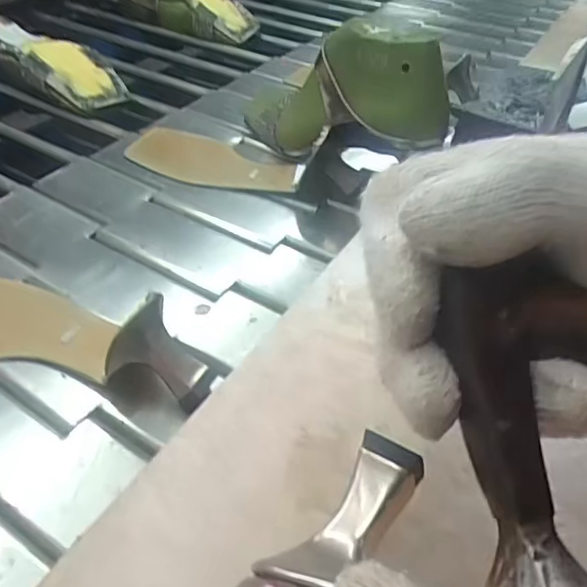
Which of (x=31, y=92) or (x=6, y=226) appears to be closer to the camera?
(x=6, y=226)

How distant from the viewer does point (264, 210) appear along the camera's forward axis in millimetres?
467

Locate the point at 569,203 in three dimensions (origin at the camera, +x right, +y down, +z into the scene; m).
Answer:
(0.070, -0.023, 0.139)

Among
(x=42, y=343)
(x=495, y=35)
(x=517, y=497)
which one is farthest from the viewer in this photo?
(x=495, y=35)

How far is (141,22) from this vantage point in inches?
31.72

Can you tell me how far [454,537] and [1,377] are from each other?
10.36 inches

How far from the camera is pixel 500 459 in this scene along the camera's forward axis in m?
0.145

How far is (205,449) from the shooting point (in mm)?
239

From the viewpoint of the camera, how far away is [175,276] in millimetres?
403

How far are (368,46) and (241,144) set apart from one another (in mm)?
174

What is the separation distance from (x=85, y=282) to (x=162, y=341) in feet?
0.399

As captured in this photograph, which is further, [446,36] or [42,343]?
[446,36]

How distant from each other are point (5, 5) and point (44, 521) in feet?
2.629

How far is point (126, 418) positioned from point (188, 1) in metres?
0.644

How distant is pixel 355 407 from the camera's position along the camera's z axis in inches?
10.04

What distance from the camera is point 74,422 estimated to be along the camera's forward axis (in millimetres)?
310

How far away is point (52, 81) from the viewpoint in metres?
0.567

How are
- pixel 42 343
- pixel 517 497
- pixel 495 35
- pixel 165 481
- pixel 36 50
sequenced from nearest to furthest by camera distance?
pixel 517 497 → pixel 165 481 → pixel 42 343 → pixel 36 50 → pixel 495 35

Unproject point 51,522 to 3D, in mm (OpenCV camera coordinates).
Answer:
(-115, 108, 268)

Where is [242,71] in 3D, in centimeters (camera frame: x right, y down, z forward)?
(-6.3, -27.8, 68.8)

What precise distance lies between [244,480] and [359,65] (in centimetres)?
32.4

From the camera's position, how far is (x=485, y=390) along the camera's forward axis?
0.481 ft
